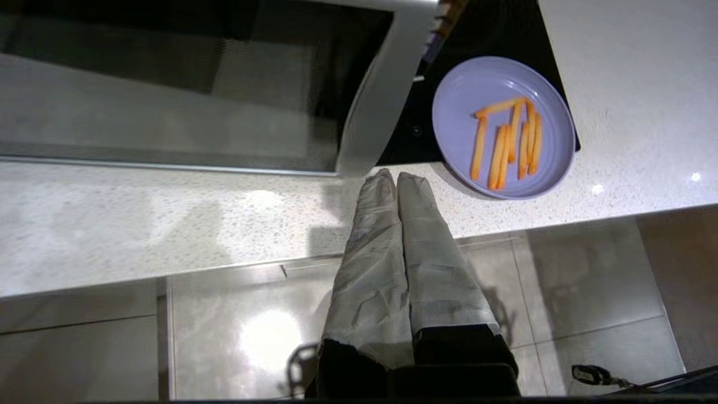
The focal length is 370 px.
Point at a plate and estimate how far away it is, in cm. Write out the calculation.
Position in the image: (489, 79)
Opposite edges: (447, 73), (557, 183)
Span in pixels = √((557 - 447)² + (183 - 73)²) = 156 px
Real span ≈ 19.7 cm
Distance = focal length · real span / span in pixels = 370 · 19.7 / 156 = 46.7 cm
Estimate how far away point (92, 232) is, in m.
0.382
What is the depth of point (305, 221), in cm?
42.2
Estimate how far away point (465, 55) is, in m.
0.506
